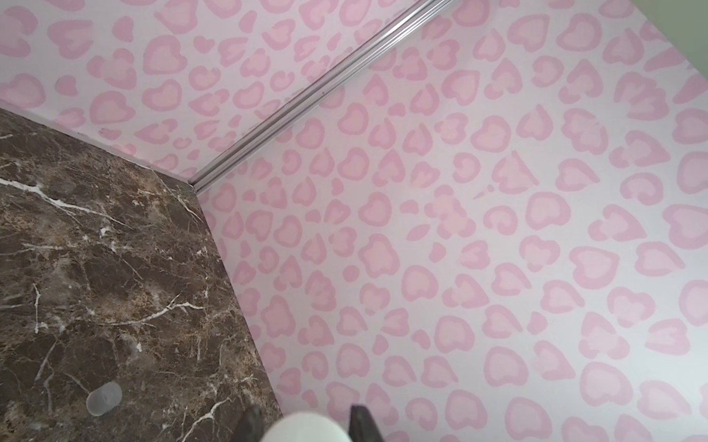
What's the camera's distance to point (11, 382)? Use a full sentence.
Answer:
Relative to the camera, point (11, 382) sits at a depth of 27.3 cm.
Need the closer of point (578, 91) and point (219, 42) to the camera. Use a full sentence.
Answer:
Between point (578, 91) and point (219, 42), the lens is nearest to point (219, 42).
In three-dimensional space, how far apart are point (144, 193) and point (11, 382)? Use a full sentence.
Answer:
The distance separating point (144, 193) and point (11, 382) is roughly 38.3 cm.
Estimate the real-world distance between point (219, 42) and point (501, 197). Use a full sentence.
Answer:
distance from point (219, 42) to point (501, 197) is roughly 58.8 cm
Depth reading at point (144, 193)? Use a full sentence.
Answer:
The estimated depth of point (144, 193) from the camera is 59.7 cm.
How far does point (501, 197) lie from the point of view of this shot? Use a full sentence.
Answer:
Point (501, 197) sits 71.8 cm from the camera.
